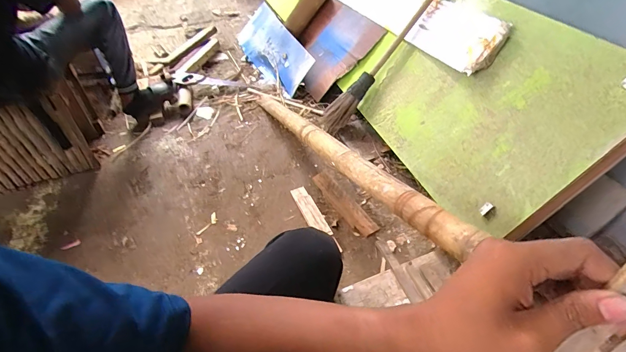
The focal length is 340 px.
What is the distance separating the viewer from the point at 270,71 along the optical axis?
73.03 inches

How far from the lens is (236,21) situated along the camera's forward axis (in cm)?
240.2

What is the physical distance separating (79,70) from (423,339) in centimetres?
190.9

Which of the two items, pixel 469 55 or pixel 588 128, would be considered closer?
pixel 588 128

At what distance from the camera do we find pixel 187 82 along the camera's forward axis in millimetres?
1677

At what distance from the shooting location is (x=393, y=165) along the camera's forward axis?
51.97 inches

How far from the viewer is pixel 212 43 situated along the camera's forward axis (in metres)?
1.967

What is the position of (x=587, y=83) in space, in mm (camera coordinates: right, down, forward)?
(691, -232, 851)

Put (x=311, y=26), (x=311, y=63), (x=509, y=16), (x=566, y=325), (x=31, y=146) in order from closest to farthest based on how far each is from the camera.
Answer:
1. (x=566, y=325)
2. (x=509, y=16)
3. (x=31, y=146)
4. (x=311, y=63)
5. (x=311, y=26)

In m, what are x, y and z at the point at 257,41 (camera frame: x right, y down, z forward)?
(-0.339, -0.818, 2.050)

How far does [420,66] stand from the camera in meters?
1.252

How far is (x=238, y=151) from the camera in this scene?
1449mm

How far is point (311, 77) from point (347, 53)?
0.203m

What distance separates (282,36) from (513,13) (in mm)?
1071

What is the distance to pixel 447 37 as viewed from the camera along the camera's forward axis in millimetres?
1214

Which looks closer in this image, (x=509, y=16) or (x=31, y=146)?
(x=509, y=16)

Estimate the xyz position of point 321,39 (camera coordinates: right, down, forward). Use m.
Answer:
(0.041, -0.688, 1.704)

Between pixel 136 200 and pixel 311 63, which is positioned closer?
pixel 136 200

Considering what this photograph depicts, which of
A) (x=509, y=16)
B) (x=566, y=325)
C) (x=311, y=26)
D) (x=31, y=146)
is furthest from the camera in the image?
(x=311, y=26)

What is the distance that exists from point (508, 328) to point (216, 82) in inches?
68.44

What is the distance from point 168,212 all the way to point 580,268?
1.200 metres

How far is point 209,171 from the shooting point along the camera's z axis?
133.6 centimetres

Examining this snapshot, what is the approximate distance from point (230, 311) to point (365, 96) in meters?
1.225
